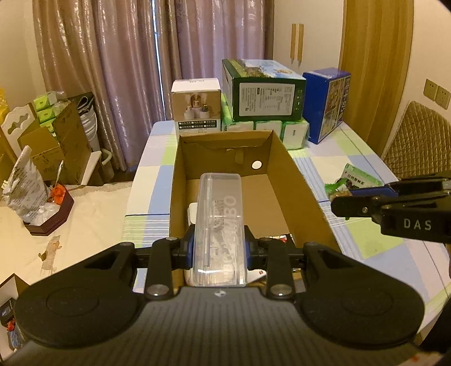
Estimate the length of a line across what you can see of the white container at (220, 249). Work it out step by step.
True size ≈ 2.9 cm
Edges: (195, 229), (243, 229)
Size in pixels = 243 − 195 = 48 px
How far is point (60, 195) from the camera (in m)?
0.775
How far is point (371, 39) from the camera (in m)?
0.573
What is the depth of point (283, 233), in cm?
40.2
